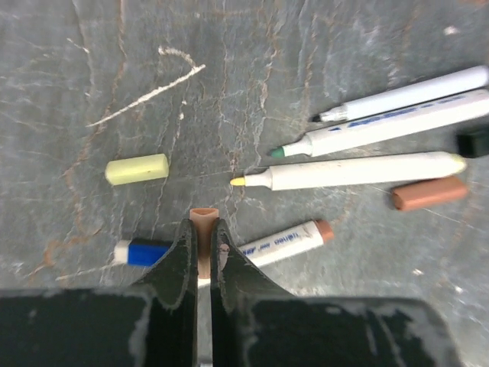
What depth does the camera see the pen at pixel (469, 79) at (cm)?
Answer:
15 centimetres
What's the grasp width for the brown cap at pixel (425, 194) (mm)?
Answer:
12 millimetres
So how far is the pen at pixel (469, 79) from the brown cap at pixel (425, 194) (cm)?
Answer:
6 centimetres
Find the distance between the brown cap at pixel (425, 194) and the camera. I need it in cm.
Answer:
16 centimetres
